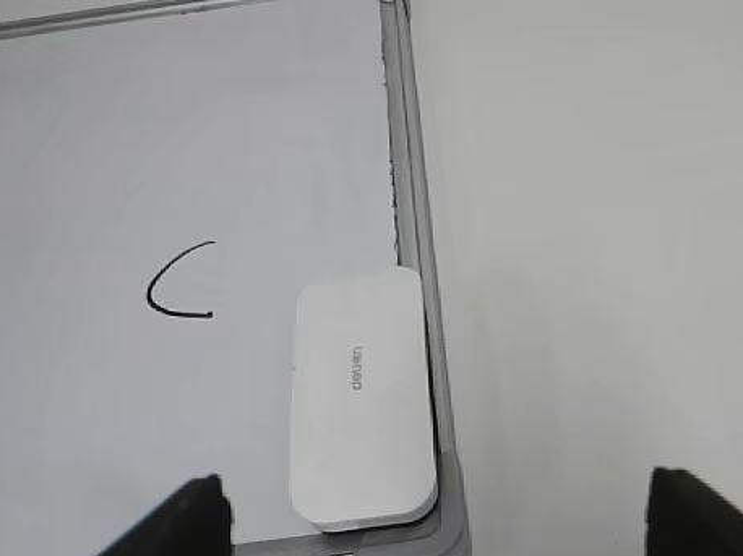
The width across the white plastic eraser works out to 0.059 metres.
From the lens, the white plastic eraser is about 0.324 metres away.
